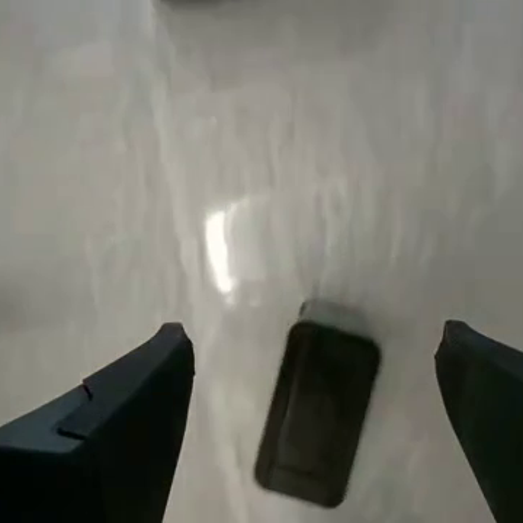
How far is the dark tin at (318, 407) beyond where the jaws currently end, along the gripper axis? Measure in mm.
72 mm
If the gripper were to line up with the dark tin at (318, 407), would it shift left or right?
right
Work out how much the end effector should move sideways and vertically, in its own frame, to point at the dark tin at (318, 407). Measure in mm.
right: 11 mm; down: 70 mm
